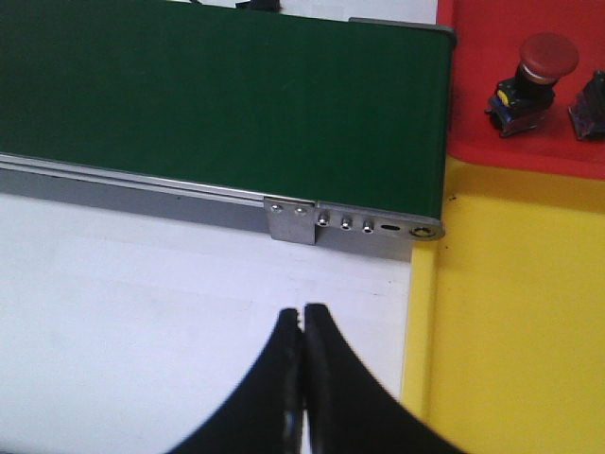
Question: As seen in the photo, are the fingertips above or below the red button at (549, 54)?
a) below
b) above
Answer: a

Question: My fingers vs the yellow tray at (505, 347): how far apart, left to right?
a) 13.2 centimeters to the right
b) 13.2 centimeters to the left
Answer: a

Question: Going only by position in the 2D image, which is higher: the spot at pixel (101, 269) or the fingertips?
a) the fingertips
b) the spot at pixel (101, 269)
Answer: b

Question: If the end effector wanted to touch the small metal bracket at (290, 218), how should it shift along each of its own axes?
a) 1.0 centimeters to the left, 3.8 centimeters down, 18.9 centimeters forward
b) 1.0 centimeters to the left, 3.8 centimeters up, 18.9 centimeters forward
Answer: a

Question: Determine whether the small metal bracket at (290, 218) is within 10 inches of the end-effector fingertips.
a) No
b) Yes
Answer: b

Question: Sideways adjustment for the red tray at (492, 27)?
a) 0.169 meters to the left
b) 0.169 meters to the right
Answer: b

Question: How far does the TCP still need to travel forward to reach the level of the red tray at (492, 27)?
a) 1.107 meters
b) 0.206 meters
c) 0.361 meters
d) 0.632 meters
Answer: c

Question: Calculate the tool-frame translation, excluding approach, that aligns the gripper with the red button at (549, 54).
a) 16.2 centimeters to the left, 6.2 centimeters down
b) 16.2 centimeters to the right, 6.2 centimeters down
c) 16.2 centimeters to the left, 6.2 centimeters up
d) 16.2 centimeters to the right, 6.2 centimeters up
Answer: d

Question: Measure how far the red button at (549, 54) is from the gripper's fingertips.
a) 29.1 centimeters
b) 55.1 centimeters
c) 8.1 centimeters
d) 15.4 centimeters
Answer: a

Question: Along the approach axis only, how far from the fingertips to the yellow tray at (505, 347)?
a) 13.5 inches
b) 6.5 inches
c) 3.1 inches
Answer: b

